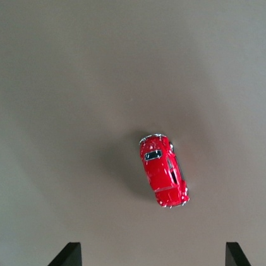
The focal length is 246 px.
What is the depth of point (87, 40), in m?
0.32
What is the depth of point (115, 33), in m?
0.31
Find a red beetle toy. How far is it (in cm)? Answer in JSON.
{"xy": [164, 171], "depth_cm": 31.6}
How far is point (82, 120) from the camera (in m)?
0.36
